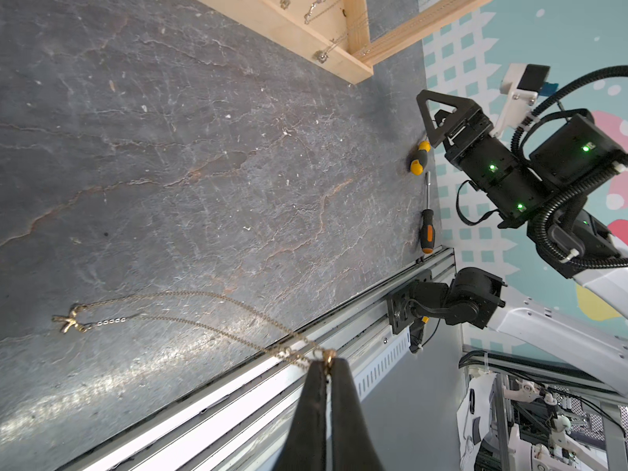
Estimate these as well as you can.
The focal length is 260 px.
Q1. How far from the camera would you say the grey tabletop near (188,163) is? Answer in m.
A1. About 0.228 m

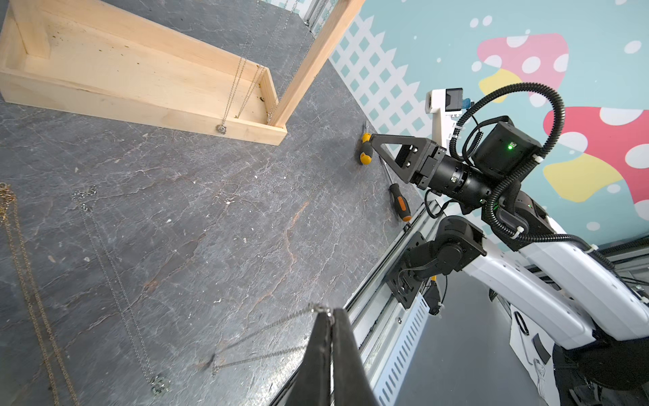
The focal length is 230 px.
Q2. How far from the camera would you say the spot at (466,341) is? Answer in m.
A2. About 0.494 m

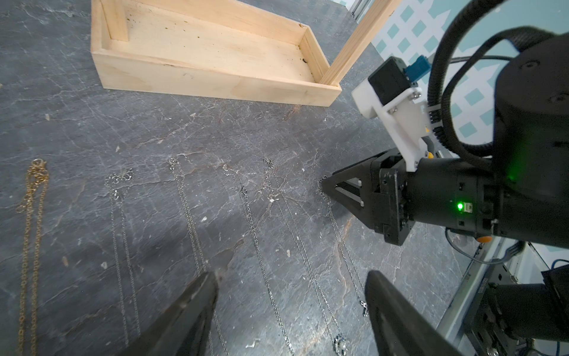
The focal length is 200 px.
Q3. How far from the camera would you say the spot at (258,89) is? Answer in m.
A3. About 0.261 m

